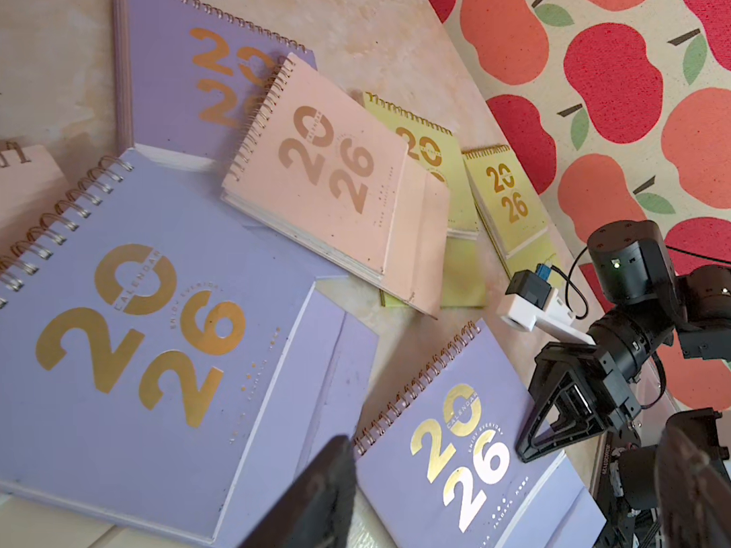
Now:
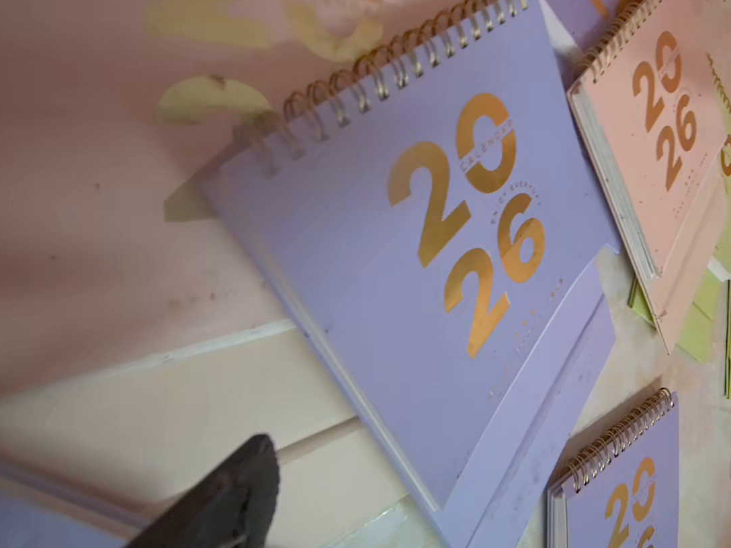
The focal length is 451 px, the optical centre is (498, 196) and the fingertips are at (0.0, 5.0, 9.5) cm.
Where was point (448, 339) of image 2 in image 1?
[161, 427]
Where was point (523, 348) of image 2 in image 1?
[257, 393]
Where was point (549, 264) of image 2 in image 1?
[256, 324]
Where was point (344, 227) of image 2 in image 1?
[6, 406]
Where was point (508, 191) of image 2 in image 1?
[180, 298]
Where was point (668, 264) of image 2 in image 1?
[389, 261]
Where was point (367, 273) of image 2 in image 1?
[48, 424]
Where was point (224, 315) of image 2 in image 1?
out of view
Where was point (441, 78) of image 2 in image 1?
[62, 260]
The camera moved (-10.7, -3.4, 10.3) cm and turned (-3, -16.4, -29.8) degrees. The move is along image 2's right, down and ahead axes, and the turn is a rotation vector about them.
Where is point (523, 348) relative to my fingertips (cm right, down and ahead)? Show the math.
Match in image 1: (257, 393)
Lens distortion: small
With the camera's turn undone = (257, 393) rotated by (3, 16.4, 29.8) degrees = (352, 249)
Shift in x = 352 − 523 = -171 px
Pixels from centre = 352 − 498 = -146 px
Depth = (focal length × move right − pixels from centre × move ahead) ÷ shift = (451 × (-10.7) − (-146) × 10.3) ÷ (-171) = (-4825.7 − (-1503.8)) ÷ (-171) = -3321.9 ÷ (-171) = 19.4 cm
Right of the camera ≈ 1.0 cm
Down from the camera ≈ 6.2 cm
From the fingertips = (right, down, depth) − fingertips = (1.0, 6.2, 19.4) − (0.0, 5.0, 9.5) = (1.0, 1.2, 9.9) cm
Would the fingertips close on that exact spot? no
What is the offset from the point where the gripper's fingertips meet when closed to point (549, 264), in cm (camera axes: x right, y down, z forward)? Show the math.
Match in image 1: (256, 324)
Lens distortion: small
With the camera's turn undone = (256, 324) rotated by (3, 16.4, 29.8) degrees = (379, 197)
Shift in x = 379 − 549 = -170 px
Pixels from centre = 379 − 498 = -119 px
Depth = (focal length × move right − pixels from centre × move ahead) ÷ shift = (451 × (-10.7) − (-119) × 10.3) ÷ (-170) = (-4825.7 − (-1225.7)) ÷ (-170) = -3600 ÷ (-170) = 21.2 cm
Right of the camera ≈ 2.4 cm
Down from the camera ≈ 3.0 cm
From the fingertips = (right, down, depth) − fingertips = (2.4, 3.0, 21.2) − (0.0, 5.0, 9.5) = (2.4, -2.0, 11.7) cm
Would the fingertips close on that exact spot? no
